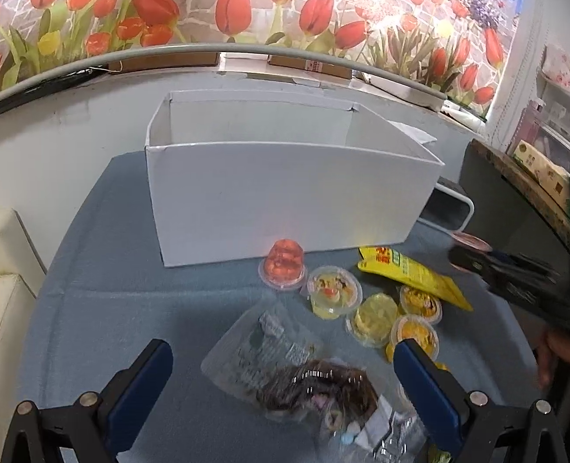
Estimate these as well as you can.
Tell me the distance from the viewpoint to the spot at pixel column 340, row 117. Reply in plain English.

The camera sees the spot at pixel column 340, row 117 at a depth of 40.0 centimeters.

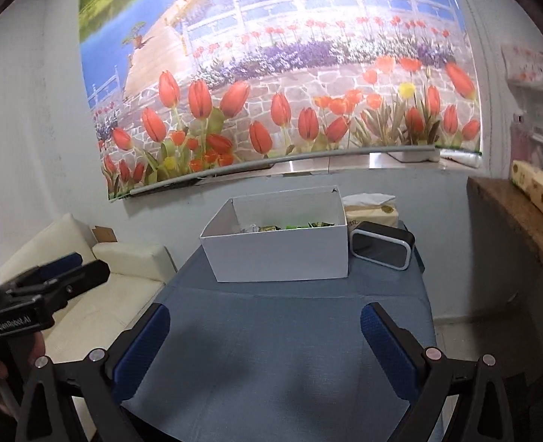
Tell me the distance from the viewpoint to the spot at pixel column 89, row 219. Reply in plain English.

The camera sees the spot at pixel column 89, row 219 at a depth of 113.6 centimeters.

